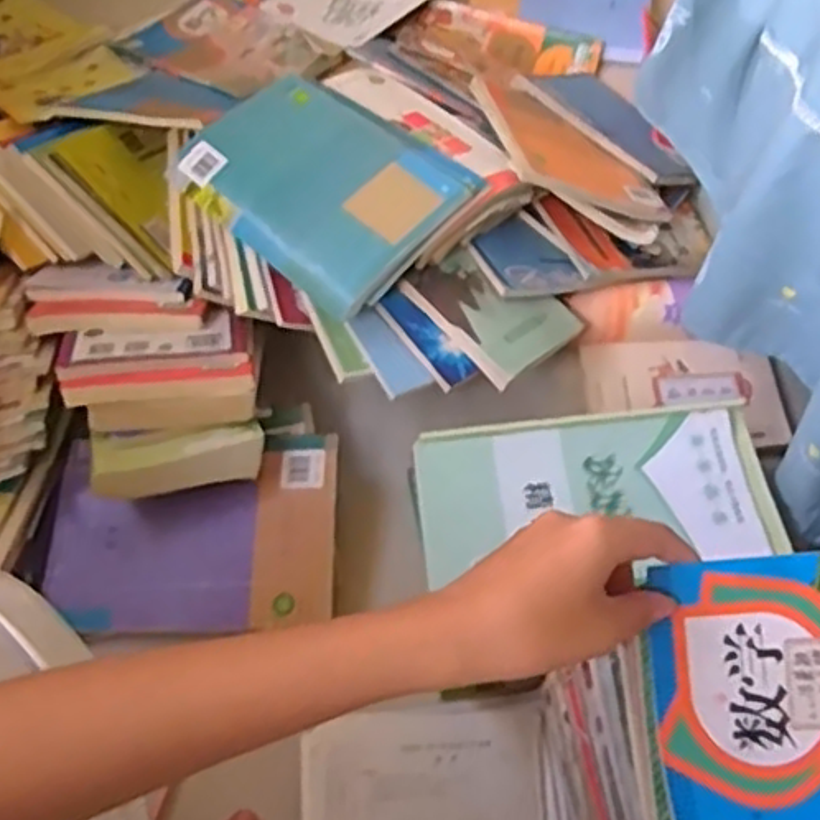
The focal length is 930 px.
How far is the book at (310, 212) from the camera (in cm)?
92.3
